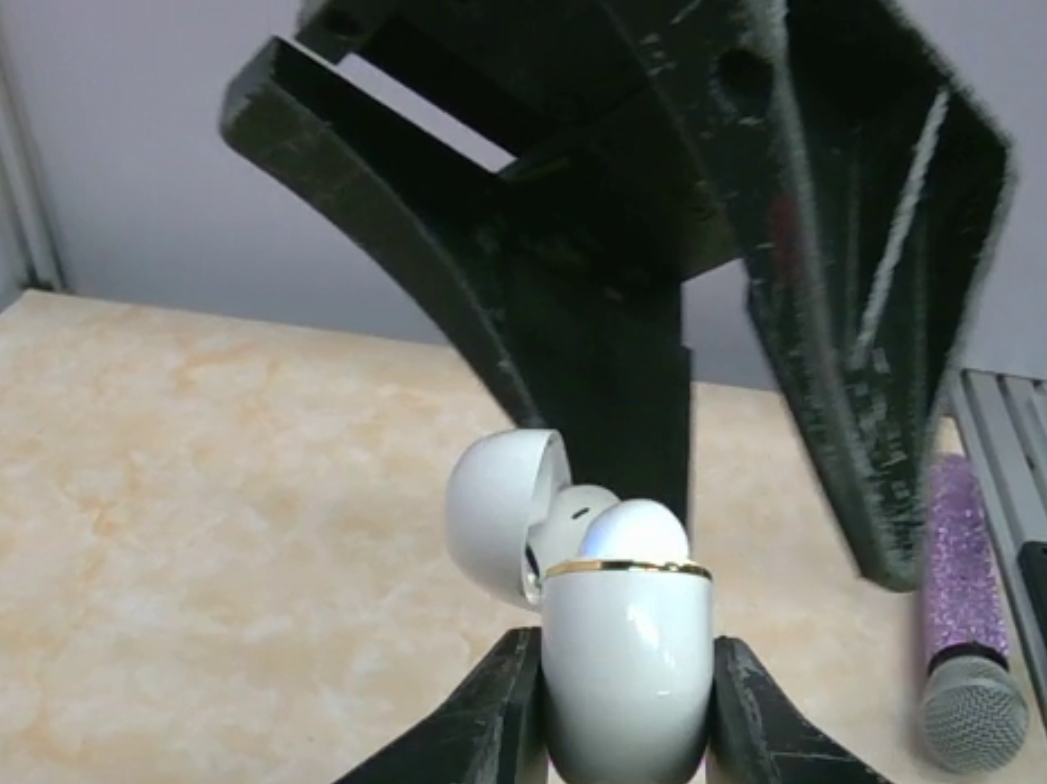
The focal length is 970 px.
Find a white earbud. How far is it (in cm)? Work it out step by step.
Location: (576, 553)
Edges: (514, 431), (686, 780)
Apparent size = √((686 - 514)² + (780 - 431)²) = 389 px
Real size ≈ 5.1 cm
Depth = focal length × real size / apparent size = 970 × 5.1 / 389 = 12.7 cm
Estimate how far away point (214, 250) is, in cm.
76.6
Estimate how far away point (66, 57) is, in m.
0.679
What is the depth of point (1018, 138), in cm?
67.0
